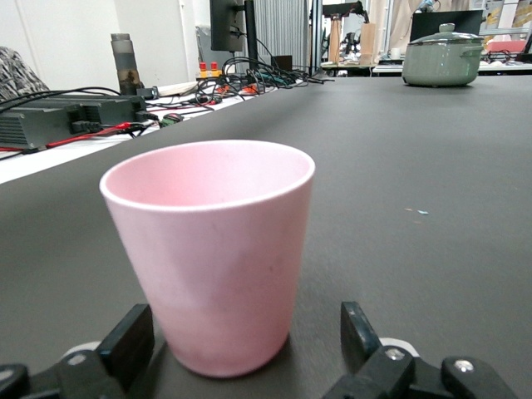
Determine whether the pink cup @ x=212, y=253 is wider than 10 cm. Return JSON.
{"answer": false}
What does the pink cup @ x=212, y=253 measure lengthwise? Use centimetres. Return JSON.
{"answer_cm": 9.6}
